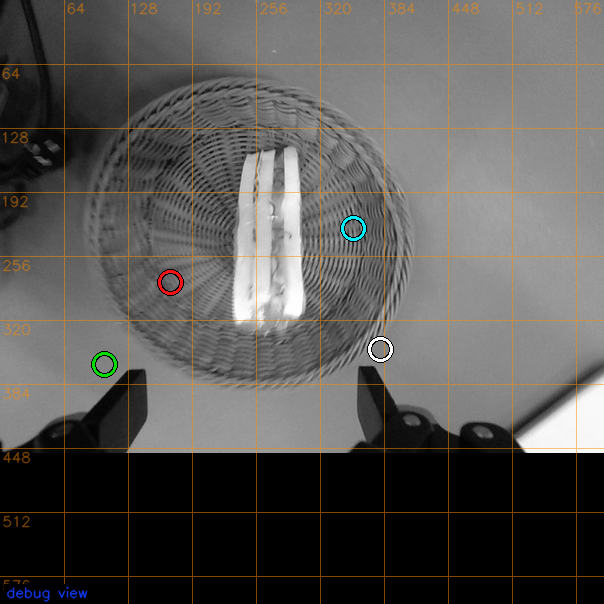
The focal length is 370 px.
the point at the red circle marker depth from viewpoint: 365 mm
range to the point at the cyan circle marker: 361 mm
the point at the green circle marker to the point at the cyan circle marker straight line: 331 mm
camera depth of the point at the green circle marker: 426 mm
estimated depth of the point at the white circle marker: 409 mm
